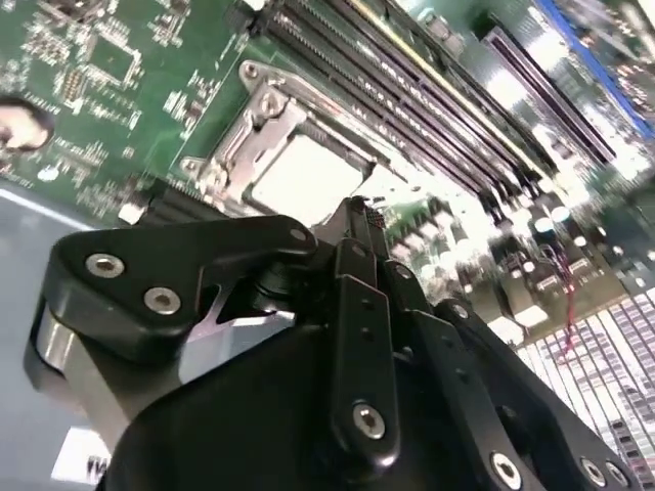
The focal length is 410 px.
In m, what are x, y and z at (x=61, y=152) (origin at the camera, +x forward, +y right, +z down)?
(0.185, -0.122, -0.041)

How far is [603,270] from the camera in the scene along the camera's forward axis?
22.3 centimetres

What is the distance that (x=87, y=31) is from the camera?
148mm

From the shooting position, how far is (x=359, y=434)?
0.061 meters

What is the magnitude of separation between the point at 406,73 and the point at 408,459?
5.40 inches

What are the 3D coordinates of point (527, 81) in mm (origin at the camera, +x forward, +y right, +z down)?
(153, 77, -61)

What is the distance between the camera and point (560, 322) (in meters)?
0.230

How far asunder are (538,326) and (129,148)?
241 millimetres

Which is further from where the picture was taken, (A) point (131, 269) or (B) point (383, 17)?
(B) point (383, 17)

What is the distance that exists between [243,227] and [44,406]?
0.404ft

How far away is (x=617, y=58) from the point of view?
11.4 cm

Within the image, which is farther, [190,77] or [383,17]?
[190,77]

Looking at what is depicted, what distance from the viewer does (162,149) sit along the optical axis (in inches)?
7.26

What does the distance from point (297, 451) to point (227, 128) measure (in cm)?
14.5

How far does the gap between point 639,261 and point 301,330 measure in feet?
0.667

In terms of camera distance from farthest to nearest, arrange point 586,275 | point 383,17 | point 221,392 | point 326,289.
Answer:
point 586,275 > point 383,17 > point 326,289 > point 221,392

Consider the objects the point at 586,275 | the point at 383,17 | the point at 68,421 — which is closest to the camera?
the point at 383,17

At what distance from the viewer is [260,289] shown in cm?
10.9

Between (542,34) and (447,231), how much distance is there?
0.341 ft

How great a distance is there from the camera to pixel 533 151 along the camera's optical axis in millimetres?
180

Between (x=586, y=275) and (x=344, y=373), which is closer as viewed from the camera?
(x=344, y=373)

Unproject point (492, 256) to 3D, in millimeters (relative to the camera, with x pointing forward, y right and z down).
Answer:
(238, 98, 8)

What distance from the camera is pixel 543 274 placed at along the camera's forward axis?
23.3 cm
